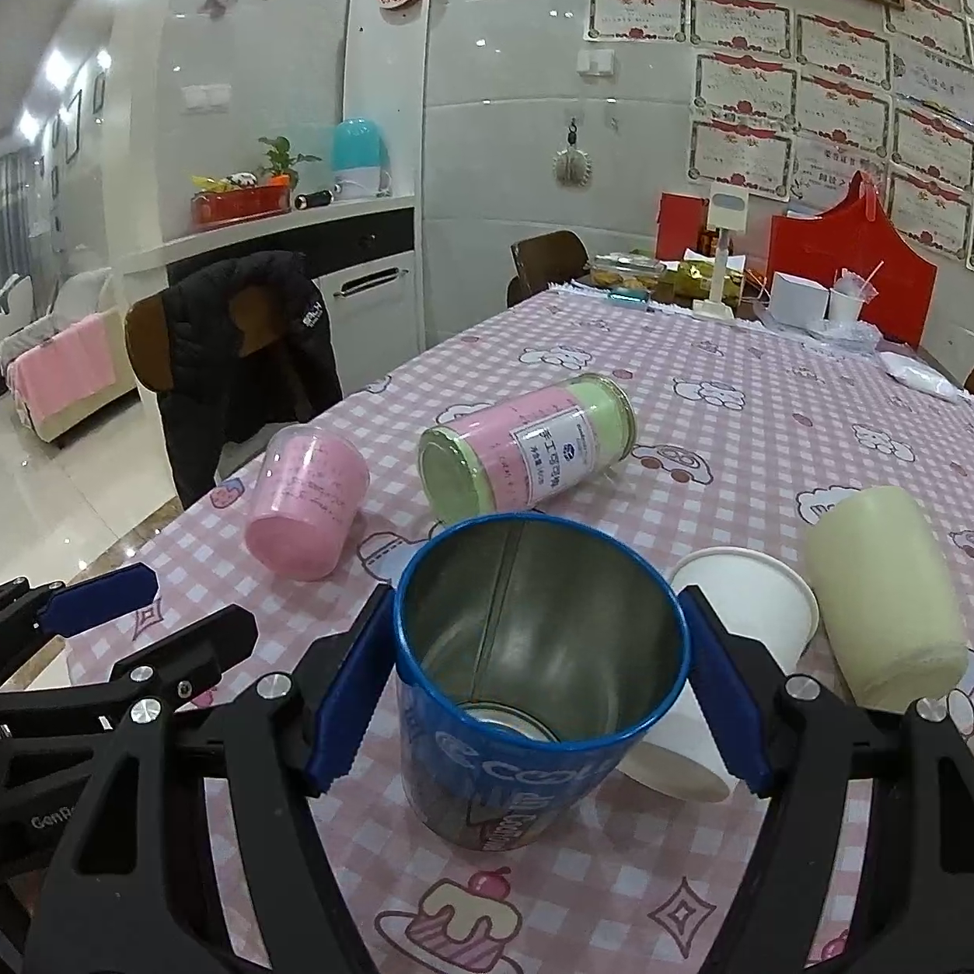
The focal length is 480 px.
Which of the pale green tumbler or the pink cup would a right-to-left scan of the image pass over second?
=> the pink cup
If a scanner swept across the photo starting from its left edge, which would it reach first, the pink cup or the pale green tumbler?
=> the pink cup
